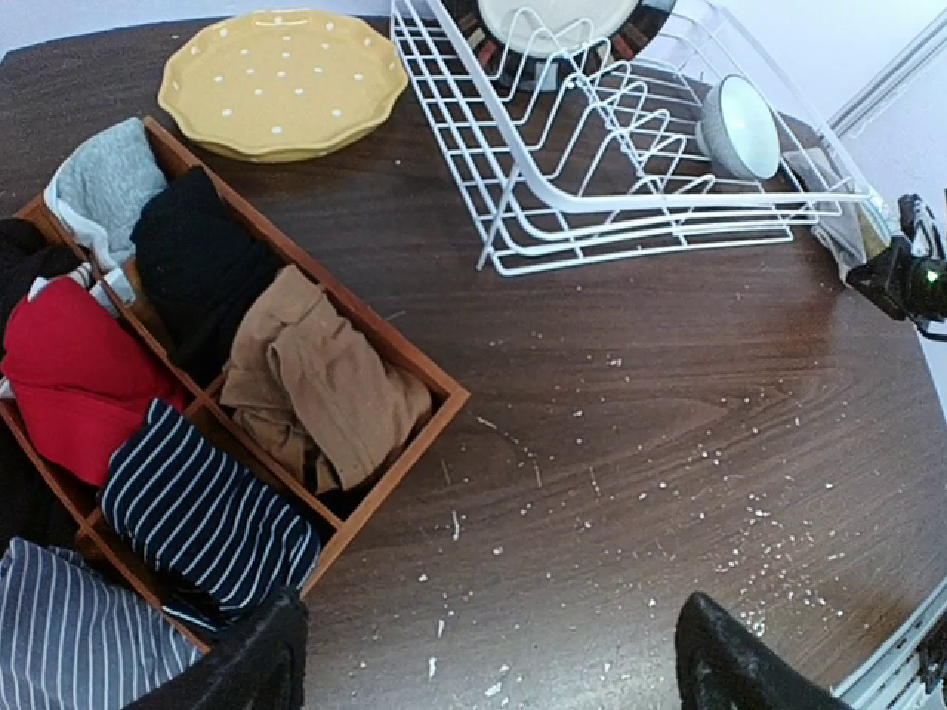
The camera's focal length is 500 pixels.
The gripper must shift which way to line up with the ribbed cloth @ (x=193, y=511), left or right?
Left.

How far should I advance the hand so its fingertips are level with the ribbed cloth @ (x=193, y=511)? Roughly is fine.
Around 6 centimeters forward.

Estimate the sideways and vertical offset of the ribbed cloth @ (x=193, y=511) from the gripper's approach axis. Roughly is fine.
Move 12 centimeters left and 3 centimeters down.

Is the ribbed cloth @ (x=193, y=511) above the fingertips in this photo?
Yes.

